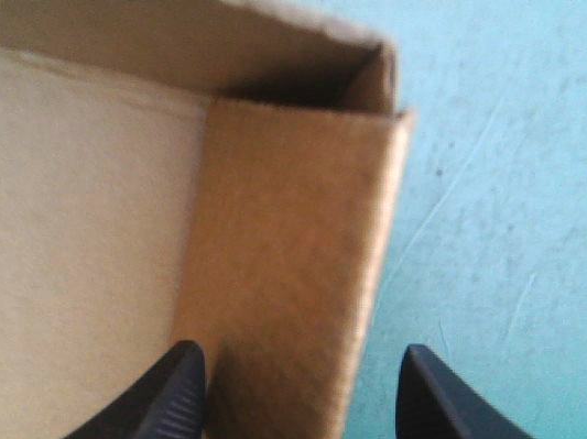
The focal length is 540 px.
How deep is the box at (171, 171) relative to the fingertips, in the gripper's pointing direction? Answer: 2.5 inches
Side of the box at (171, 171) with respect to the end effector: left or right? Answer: left
